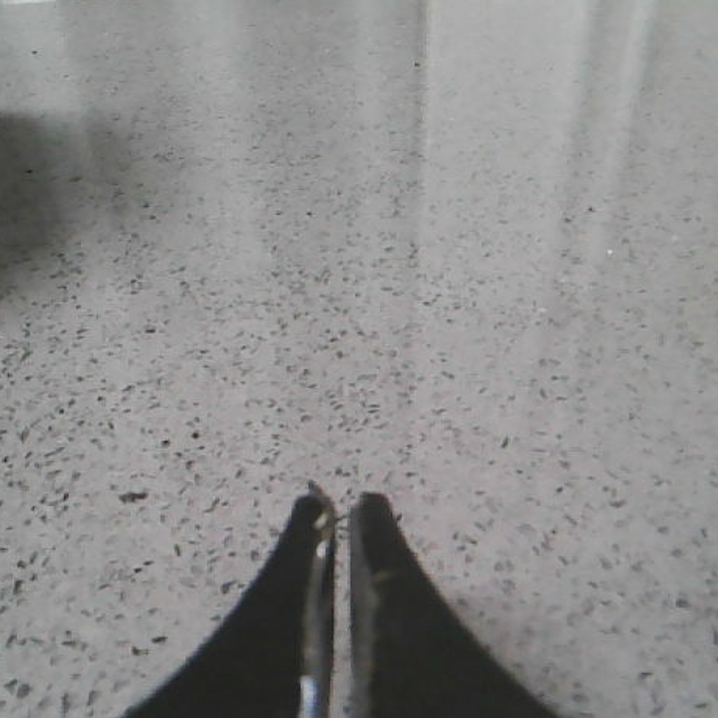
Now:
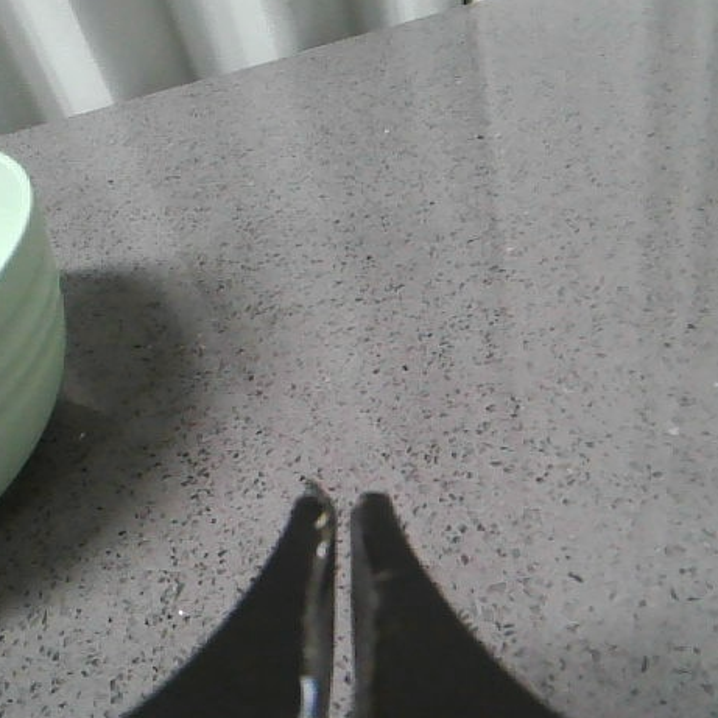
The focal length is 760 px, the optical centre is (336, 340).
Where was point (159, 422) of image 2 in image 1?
[38, 228]
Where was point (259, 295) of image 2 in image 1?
[169, 148]
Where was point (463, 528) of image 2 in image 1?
[341, 331]
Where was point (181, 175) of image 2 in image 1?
[110, 56]
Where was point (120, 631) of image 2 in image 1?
out of view
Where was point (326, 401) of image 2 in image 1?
[221, 229]
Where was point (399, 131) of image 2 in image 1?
[339, 52]
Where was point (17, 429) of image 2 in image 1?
out of view
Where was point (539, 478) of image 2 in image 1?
[425, 302]
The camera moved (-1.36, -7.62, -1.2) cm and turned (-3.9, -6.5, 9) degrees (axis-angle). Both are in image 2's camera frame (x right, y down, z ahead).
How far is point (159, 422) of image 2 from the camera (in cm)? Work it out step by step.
Match in image 1: (38, 228)
Lens distortion: small
Corrected for the turn = (38, 228) rotated by (3.9, 6.5, -9) degrees = (114, 220)
Shift in y = 220 - 422 = -202 px
Pixels from centre = 220 - 340 = -120 px
Depth = (focal length * move down - pixels from centre * move ahead) / shift = (760 * (-7.62) - (-120) * (-1.2)) / (-202) = (-5791.2 - 144) / (-202) = -5935.2 / (-202) = 29.4 cm
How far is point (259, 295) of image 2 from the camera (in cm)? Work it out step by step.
Match in image 1: (169, 148)
Lens distortion: small
Corrected for the turn = (169, 148) rotated by (3.9, 6.5, -9) degrees = (223, 119)
Shift in y = 119 - 295 = -176 px
Pixels from centre = 119 - 340 = -221 px
Depth = (focal length * move down - pixels from centre * move ahead) / shift = (760 * (-7.62) - (-221) * (-1.2)) / (-176) = (-5791.2 - 265.2) / (-176) = -6056.4 / (-176) = 34.4 cm
